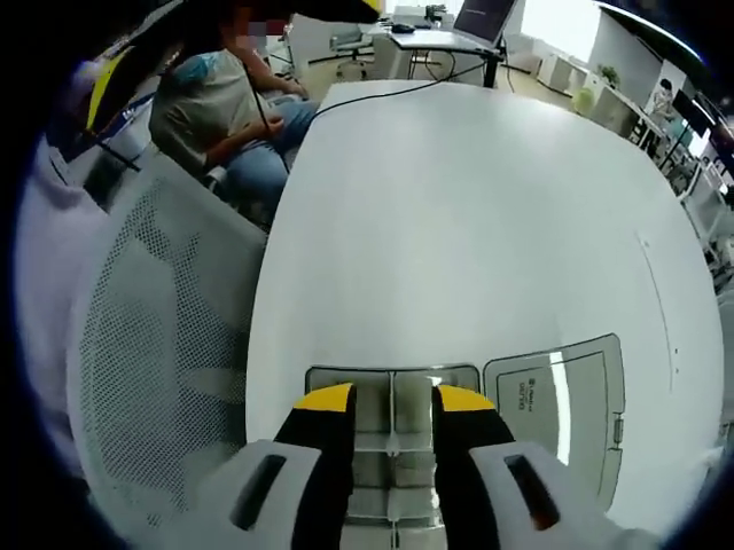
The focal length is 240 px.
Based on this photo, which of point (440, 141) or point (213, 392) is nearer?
point (213, 392)

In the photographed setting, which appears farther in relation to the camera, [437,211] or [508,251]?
[437,211]

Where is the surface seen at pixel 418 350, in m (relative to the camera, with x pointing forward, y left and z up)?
(0.195, -0.028, -0.059)

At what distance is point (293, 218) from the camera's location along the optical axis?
0.851ft

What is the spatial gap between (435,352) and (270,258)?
0.190 m

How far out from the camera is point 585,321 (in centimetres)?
19.5

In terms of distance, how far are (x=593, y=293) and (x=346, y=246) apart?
0.291m

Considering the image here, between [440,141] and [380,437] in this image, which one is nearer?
[380,437]

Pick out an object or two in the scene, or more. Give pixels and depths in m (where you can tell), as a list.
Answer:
- fixture (389,460): 0.154 m
- white mesh chair (149,343)
- thin upright metal divider (391,401)
- seated person (224,97)
- flat plate (557,402): 0.124 m

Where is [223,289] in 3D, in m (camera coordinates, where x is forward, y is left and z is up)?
(0.204, 0.162, -0.009)

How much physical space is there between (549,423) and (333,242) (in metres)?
0.253

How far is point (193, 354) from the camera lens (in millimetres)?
166

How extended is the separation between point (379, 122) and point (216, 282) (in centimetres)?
34.3

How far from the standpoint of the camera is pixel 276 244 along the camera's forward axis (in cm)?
24.5

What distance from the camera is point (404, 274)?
0.225m

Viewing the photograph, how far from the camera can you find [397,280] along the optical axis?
22.2 cm

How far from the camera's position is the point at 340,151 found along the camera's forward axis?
308 millimetres

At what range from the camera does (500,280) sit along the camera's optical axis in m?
0.219
